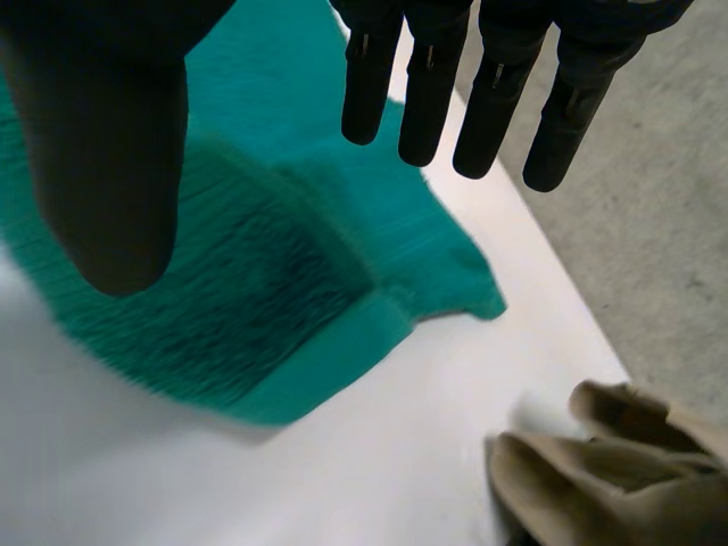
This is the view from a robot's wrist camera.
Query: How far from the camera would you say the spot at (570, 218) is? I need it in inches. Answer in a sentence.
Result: In camera coordinates, the spot at (570, 218) has a depth of 21 inches.
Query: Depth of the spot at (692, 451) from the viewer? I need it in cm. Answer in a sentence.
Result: The spot at (692, 451) lies at roughly 19 centimeters from the camera.
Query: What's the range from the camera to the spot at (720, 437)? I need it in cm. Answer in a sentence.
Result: The distance between the lens and the spot at (720, 437) is 18 centimeters.
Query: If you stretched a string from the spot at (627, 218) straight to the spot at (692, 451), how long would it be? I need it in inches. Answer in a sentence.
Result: A string stretched from the spot at (627, 218) to the spot at (692, 451) would measure 15 inches.
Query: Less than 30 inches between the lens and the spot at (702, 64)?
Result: yes
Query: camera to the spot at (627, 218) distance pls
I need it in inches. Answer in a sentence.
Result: Seen from the camera, the spot at (627, 218) lies at a depth of 20 inches.
